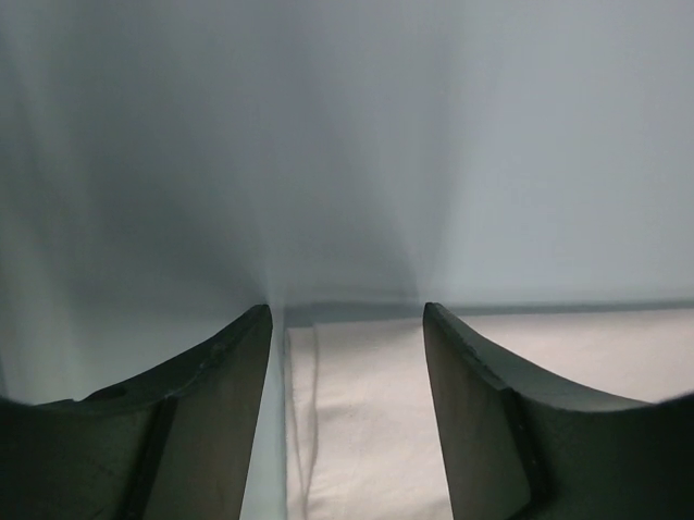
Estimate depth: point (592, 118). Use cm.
Point (592, 118) appears at a camera distance of 13.4 centimetres.
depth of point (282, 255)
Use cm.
The camera sees point (282, 255) at a depth of 14.2 centimetres.
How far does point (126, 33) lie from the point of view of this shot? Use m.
The camera is separated from point (126, 33) by 0.106 metres.
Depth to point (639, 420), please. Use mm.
Seen from the camera, point (639, 420) lies at a depth of 43 millimetres.
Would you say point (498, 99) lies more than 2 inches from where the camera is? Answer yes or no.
Yes.
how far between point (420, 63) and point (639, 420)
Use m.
The Euclidean distance from point (420, 63) to point (639, 420) measures 0.105 metres.
